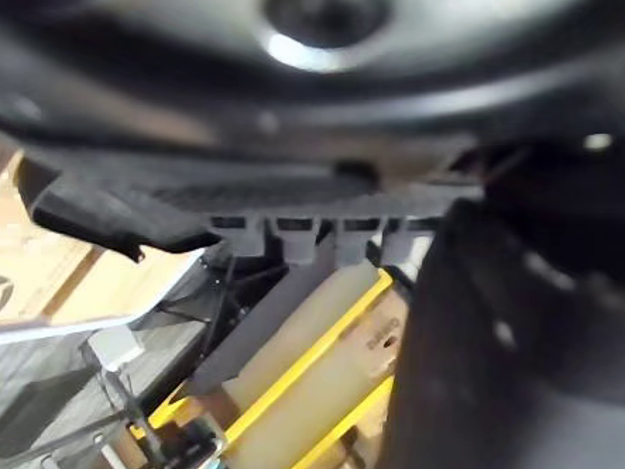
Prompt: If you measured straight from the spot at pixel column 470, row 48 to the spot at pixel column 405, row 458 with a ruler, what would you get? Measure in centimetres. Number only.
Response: 5.3

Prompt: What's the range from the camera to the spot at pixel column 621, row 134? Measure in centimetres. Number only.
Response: 5.0

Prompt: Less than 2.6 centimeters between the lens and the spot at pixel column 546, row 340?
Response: No.

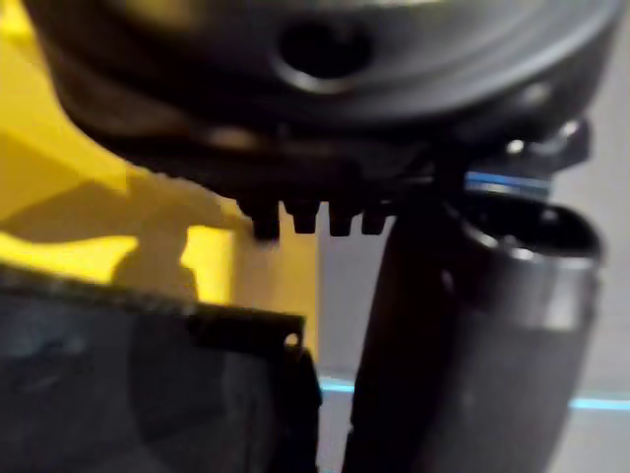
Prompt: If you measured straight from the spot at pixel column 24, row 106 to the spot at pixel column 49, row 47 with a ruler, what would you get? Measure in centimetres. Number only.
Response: 4.6

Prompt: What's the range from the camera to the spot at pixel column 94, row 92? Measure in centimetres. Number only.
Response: 4.4

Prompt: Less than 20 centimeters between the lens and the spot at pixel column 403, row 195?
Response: Yes.

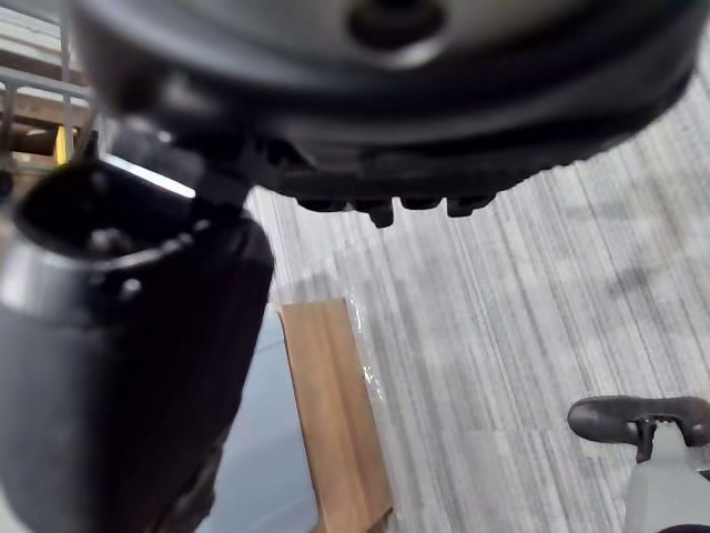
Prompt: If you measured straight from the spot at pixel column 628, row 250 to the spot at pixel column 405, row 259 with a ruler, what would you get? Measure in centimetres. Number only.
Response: 41.4

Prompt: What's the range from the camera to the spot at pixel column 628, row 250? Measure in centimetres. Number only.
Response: 52.8

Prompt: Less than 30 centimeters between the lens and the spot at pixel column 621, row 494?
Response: No.

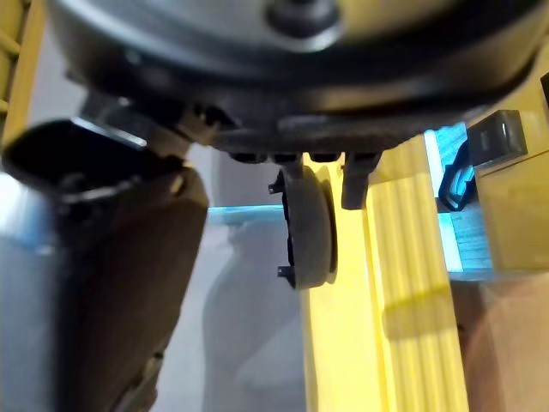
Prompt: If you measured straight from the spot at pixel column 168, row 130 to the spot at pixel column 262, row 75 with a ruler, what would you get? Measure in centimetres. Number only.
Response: 2.5

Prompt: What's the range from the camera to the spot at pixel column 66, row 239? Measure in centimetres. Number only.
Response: 4.1

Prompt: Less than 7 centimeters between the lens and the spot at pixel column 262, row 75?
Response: Yes.

